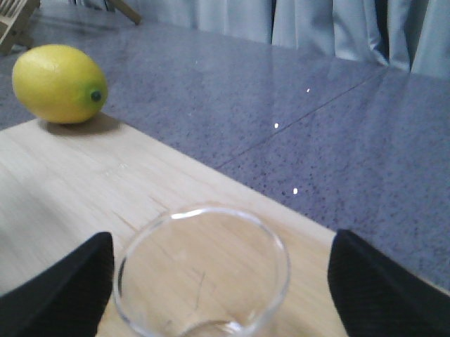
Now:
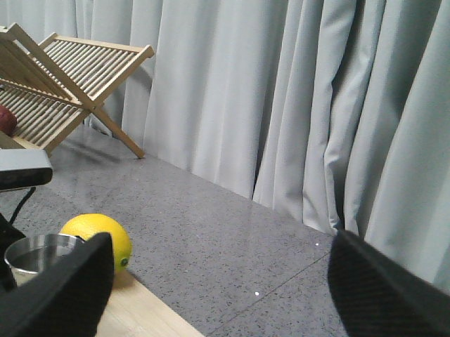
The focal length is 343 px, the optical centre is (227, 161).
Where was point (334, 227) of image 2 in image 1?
[375, 48]
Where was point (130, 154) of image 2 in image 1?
[126, 21]
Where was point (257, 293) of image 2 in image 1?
[277, 125]
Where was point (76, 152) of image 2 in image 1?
[65, 28]
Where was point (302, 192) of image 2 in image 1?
[332, 15]
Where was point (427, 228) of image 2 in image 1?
out of view
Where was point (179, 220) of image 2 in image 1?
[182, 71]
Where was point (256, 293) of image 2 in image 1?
[276, 125]
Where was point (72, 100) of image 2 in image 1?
out of view
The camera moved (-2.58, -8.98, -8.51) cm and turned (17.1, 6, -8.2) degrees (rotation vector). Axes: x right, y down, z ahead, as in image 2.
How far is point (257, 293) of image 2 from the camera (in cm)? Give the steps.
Match in image 1: (277, 125)
Lens distortion: small
Without the rotation = (277, 125) rotated by (-17.1, -6, 8.2) degrees = (238, 233)
Shift in y = 233 - 293 = -60 px
Pixels from centre = 233 - 161 = 72 px
Depth = (focal length * move down - pixels from centre * move ahead) / shift = (343 * (-8.98) - 72 * (-8.51)) / (-60) = (-3080.14 - (-612.72)) / (-60) = -2467.42 / (-60) = 41.1 cm
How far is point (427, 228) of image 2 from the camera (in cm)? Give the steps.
Match in image 1: out of view, so can't triangulate
Depth by eye ≈ 51.2 cm
